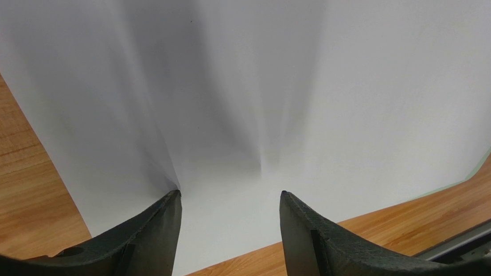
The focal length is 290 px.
lateral move to align with the paper at x=236, y=100: right: 0.3cm
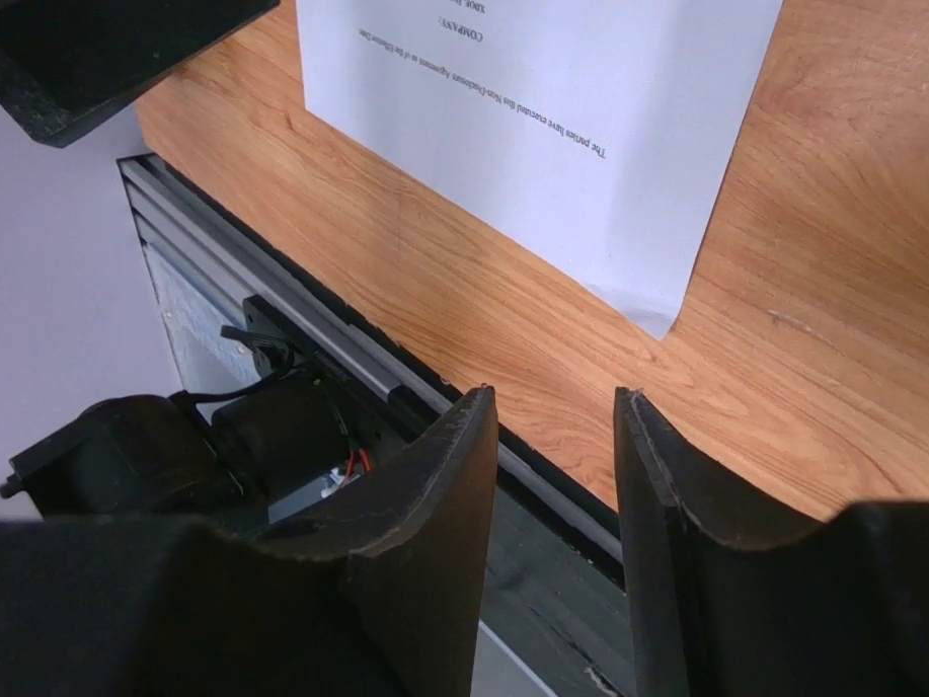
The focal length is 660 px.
lateral move to align with the sheet at x=543, y=85: left: 0.3cm
